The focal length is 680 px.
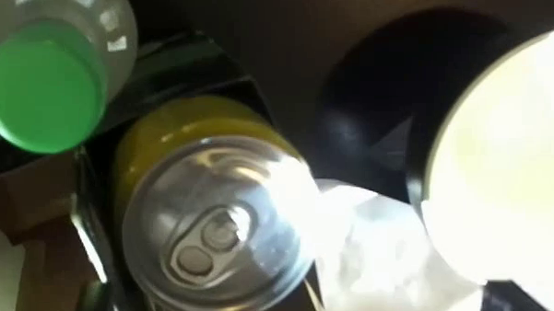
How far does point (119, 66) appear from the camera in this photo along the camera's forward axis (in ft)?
0.640

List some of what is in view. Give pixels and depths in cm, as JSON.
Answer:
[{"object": "yellow can", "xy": [218, 224], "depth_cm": 17.4}]

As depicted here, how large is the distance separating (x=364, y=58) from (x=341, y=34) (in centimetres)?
1.6

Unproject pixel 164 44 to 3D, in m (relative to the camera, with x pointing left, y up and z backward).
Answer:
(0.048, 0.047, -0.291)

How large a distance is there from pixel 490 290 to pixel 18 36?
11.7 centimetres

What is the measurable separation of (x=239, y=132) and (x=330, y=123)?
0.531ft

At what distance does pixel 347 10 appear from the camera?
316mm

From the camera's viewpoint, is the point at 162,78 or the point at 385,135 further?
the point at 385,135

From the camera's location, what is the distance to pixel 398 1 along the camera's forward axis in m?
0.321

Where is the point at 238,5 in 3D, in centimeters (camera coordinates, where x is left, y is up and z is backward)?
(1.8, 6.5, -30.2)

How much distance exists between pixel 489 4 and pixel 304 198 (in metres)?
0.192

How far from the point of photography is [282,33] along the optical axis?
1.021 feet

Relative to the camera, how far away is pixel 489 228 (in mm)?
308

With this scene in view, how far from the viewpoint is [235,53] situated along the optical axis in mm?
309

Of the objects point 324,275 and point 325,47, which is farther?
point 324,275

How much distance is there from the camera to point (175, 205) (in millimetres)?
171

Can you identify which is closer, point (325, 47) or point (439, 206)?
point (439, 206)

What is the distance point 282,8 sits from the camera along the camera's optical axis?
0.308m
